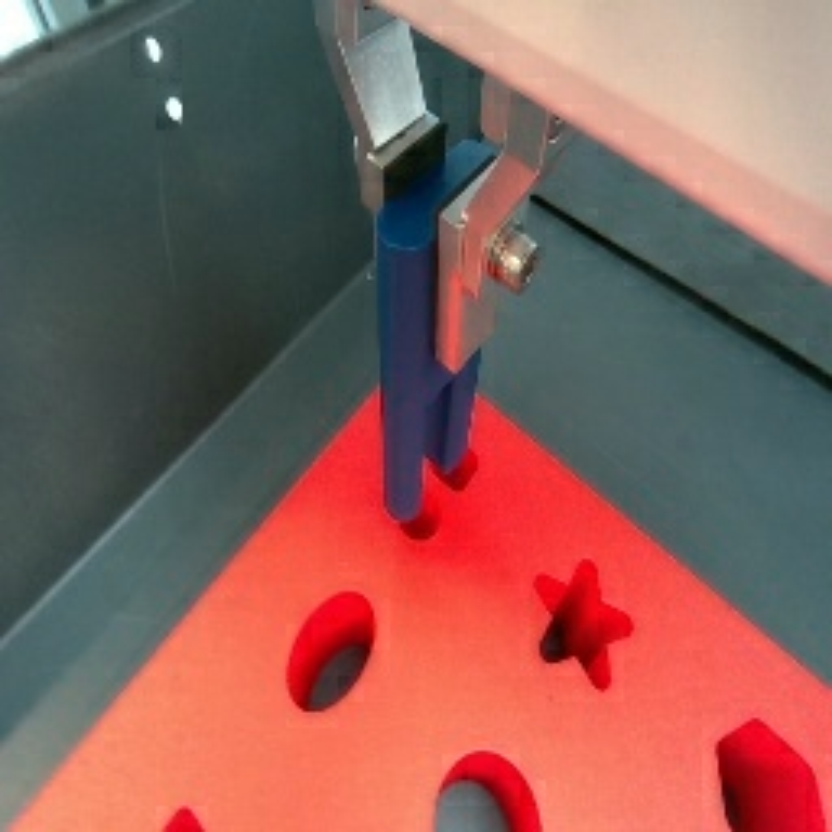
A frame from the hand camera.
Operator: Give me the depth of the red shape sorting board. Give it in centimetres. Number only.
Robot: 22.1
